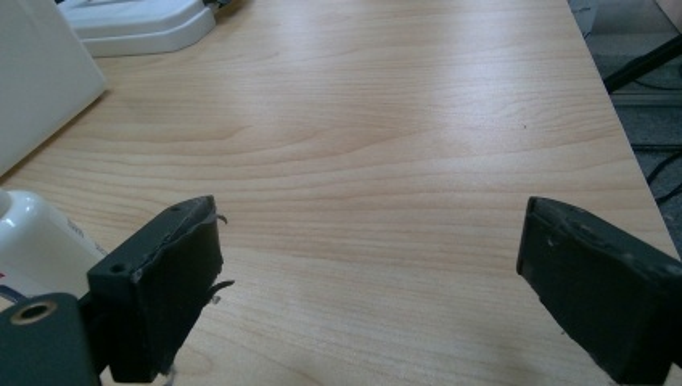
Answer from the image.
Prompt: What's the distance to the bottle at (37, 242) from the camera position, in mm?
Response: about 113 millimetres

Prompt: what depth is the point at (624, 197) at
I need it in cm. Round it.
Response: about 14 centimetres

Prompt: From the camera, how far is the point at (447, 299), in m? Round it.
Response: about 0.12 metres

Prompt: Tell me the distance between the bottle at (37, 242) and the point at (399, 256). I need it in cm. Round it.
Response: about 12 centimetres

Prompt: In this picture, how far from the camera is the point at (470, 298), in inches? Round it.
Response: about 5 inches

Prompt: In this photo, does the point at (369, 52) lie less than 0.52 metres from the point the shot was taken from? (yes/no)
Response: yes

